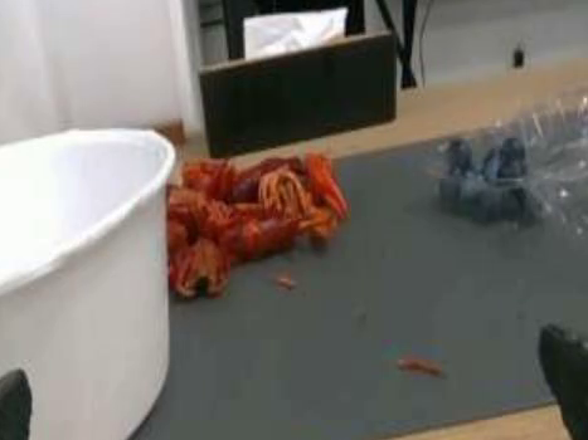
Would you say the point at (x=485, y=368) is behind the point at (x=392, y=104), depth-wise, from the camera's view? True or false?
Answer: false
I need to know which is nearer the camera, the point at (x=343, y=199) or the point at (x=97, y=384). Answer in a sentence.
Answer: That's the point at (x=97, y=384).
Depth to the point at (x=426, y=141), please. No need to be exact. Answer in a sentence.
Answer: The camera is 66 cm from the point at (x=426, y=141).
